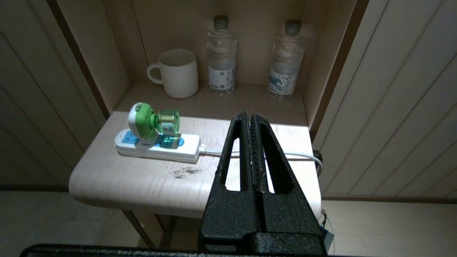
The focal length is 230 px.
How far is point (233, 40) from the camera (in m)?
0.518
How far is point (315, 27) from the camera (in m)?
0.496
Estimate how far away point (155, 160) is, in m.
0.463
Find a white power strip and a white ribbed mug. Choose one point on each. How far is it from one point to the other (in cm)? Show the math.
White power strip: at (132, 146), depth ≈ 46.7 cm
White ribbed mug: at (176, 64), depth ≈ 60.4 cm
Gap in the image plane ≈ 21.4 cm
Depth gap = 60.4 − 46.7 = 13.7 cm
Distance = √(gap in the image plane² + depth gap²) = √(21.4² + 13.7²) = 25.4 cm
